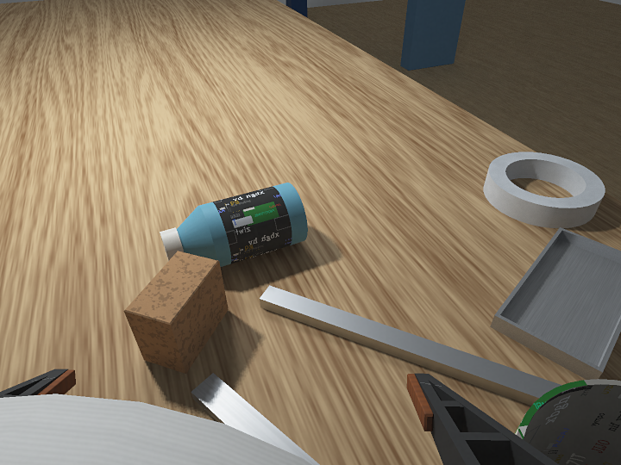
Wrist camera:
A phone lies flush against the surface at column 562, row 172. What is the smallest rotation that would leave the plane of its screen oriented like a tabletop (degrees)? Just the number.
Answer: 90
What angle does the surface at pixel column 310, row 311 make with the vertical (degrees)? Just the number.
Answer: 89
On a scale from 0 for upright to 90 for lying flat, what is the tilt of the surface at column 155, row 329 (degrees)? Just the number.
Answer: 0
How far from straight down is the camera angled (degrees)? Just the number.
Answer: 52
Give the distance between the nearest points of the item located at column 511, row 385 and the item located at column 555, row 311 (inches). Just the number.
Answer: 0.7
